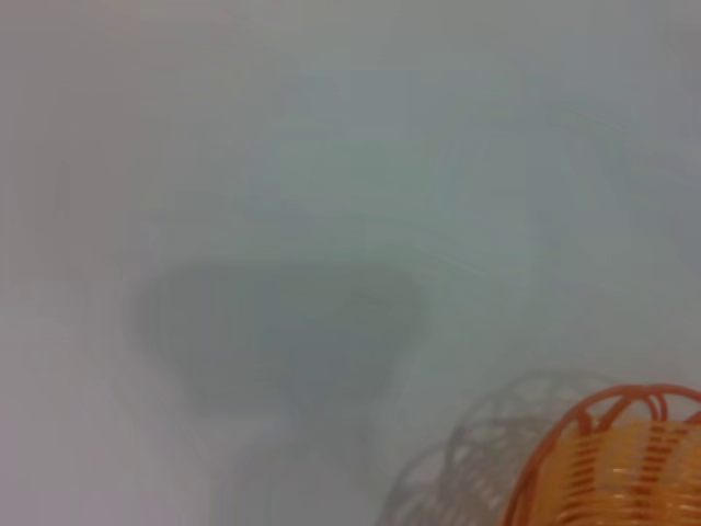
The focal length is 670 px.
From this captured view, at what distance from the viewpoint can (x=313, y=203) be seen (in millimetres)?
277

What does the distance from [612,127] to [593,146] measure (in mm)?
22

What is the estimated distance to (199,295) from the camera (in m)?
0.24

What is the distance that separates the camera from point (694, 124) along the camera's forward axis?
37.6 centimetres

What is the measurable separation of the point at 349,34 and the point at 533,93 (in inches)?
3.98

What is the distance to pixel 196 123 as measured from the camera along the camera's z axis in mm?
282

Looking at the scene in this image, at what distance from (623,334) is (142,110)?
0.22 m

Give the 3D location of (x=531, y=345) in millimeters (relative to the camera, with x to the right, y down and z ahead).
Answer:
(76, 32, 268)

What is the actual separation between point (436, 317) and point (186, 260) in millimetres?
99

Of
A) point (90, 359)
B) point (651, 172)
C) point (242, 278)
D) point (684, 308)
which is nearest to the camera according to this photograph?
point (90, 359)

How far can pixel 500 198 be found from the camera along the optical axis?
30.7 centimetres

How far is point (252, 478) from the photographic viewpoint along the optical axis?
0.21m

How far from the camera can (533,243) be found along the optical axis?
0.30 meters

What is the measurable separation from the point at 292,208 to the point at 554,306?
117 millimetres

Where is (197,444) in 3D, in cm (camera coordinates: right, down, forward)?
(-4.6, 5.7, 21.3)

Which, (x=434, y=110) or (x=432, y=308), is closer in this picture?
(x=432, y=308)

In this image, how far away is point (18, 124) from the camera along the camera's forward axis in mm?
257

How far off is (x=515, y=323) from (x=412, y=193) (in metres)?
0.07

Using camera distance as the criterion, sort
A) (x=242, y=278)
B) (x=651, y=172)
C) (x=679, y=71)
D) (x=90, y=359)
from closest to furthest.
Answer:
(x=90, y=359) → (x=242, y=278) → (x=651, y=172) → (x=679, y=71)

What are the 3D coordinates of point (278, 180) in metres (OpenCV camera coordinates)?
(-0.027, -0.036, 0.278)

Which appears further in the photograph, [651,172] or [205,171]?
[651,172]

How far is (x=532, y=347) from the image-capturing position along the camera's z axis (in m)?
0.27
